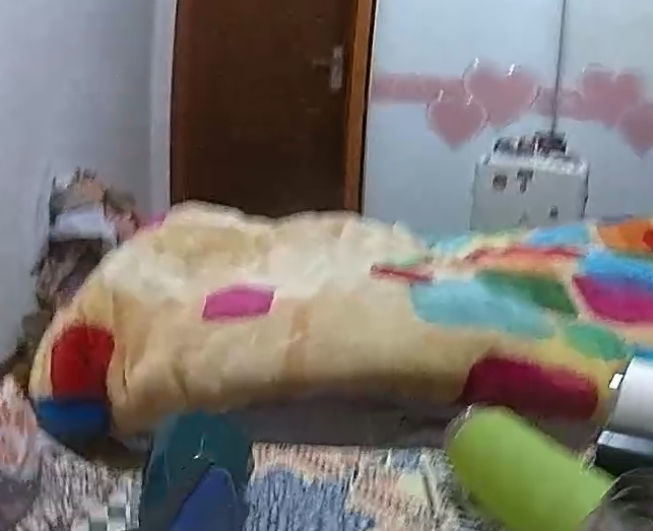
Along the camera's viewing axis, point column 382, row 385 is 27 in out.
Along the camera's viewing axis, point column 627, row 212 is 87 in out.
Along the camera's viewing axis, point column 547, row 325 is 30 in out.
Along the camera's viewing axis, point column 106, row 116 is 94 in out.
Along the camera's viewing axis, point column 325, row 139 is 114 in out.
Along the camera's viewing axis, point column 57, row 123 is 78 in out.
